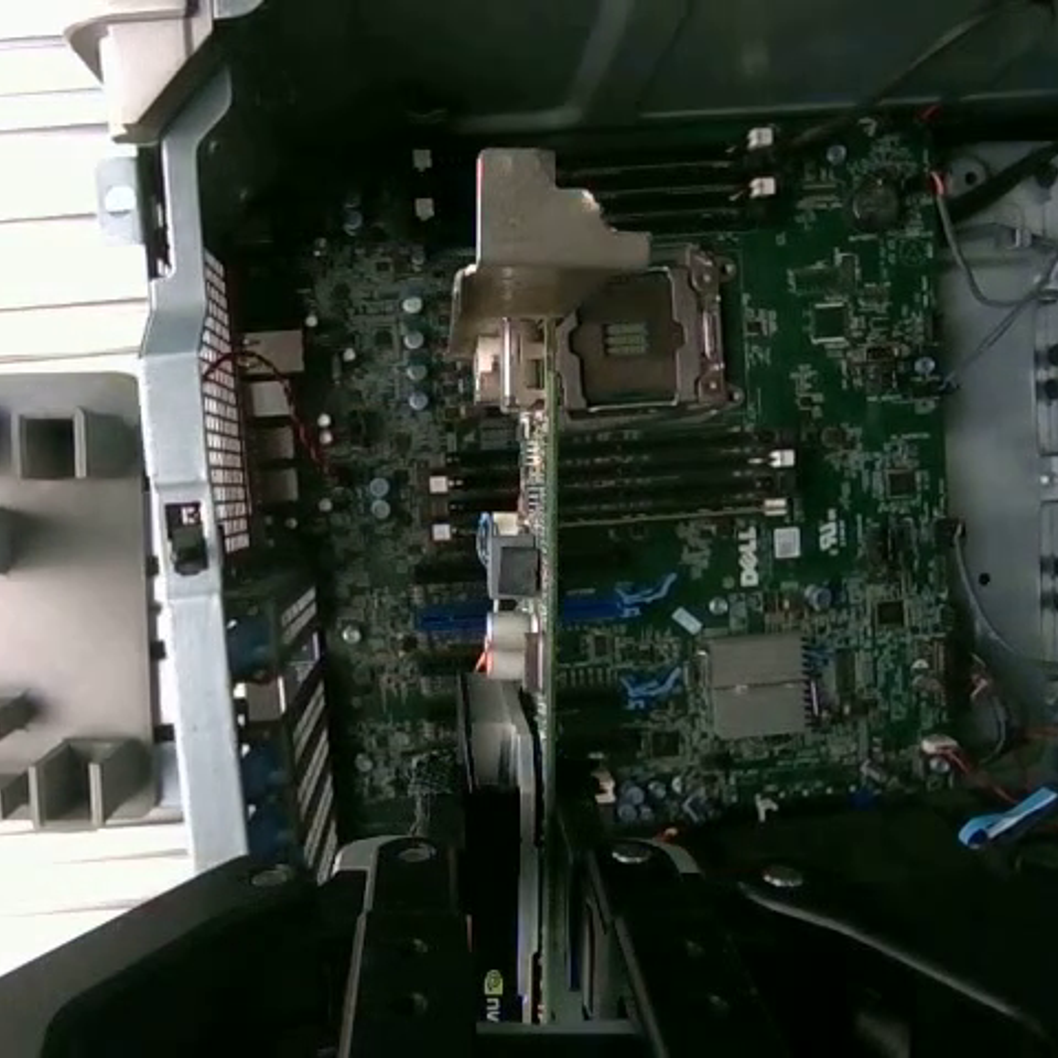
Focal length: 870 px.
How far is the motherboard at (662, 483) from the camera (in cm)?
38.7
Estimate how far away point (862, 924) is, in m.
0.090
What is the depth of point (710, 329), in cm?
37.7
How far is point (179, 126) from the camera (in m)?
0.241
